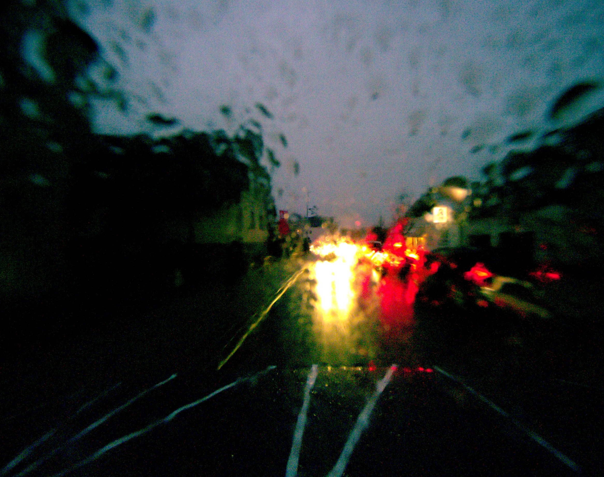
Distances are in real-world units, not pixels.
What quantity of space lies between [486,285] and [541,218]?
450 inches

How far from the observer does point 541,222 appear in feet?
37.8

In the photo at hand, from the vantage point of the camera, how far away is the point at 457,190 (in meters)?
40.6

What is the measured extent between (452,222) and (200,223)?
1891 cm

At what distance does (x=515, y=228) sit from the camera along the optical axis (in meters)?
13.1

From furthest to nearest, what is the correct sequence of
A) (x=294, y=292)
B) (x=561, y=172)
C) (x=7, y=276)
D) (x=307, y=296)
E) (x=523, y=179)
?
(x=523, y=179) → (x=561, y=172) → (x=294, y=292) → (x=307, y=296) → (x=7, y=276)

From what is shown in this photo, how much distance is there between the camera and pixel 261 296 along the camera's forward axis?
726 centimetres

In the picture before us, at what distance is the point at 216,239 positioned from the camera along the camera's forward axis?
1246cm

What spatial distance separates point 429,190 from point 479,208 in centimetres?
3856

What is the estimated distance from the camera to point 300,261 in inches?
812

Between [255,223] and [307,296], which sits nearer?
[307,296]

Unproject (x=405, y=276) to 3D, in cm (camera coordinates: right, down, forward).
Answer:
(533, 200, 1186)

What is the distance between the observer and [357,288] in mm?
8456

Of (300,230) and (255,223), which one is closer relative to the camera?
(255,223)

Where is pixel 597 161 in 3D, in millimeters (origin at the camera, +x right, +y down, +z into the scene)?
(13852, -3642, 10430)

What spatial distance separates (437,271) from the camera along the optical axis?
6.04 meters

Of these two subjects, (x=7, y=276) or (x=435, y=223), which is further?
(x=435, y=223)

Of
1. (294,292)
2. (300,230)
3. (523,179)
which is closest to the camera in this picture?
(294,292)

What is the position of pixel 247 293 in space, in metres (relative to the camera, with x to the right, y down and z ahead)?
(-1.80, 1.81, 7.75)

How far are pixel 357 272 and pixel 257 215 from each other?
8456 mm

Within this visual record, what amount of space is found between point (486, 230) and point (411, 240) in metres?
19.7

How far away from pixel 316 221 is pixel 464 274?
6251cm

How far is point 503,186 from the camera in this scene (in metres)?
15.9
